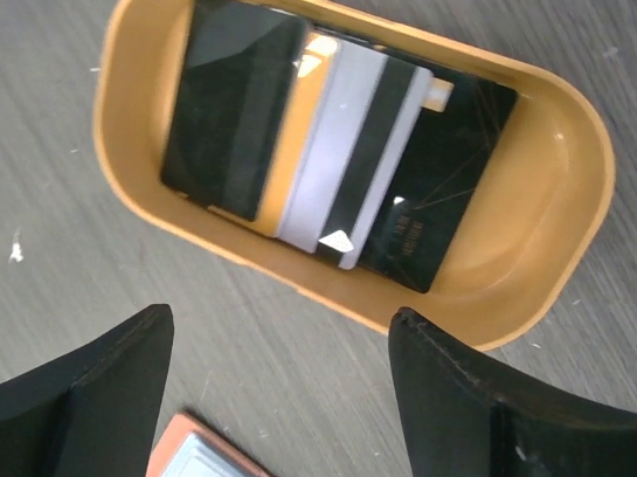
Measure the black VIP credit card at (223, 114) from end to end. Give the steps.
Real size ~ 8.6 cm
Edges: (198, 202), (255, 5)
Size in the image = sqrt((255 - 198)**2 + (202 - 5)**2) = 205 px
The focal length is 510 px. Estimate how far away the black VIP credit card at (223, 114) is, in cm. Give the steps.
Depth = focal length * real size / size in the image = 510 * 8.6 / 205 = 21.4 cm
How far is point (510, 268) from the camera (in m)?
0.201
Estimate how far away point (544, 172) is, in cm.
19.1
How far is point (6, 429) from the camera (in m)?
0.063
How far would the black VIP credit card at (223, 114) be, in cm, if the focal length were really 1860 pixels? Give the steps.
Depth = focal length * real size / size in the image = 1860 * 8.6 / 205 = 78.0 cm
